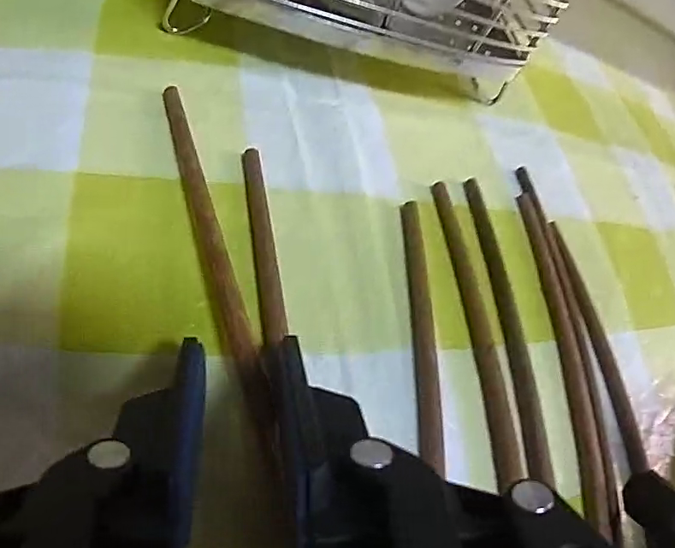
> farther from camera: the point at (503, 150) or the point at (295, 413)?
the point at (503, 150)
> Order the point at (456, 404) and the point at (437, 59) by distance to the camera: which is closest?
the point at (456, 404)
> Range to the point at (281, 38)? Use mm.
about 212 millimeters
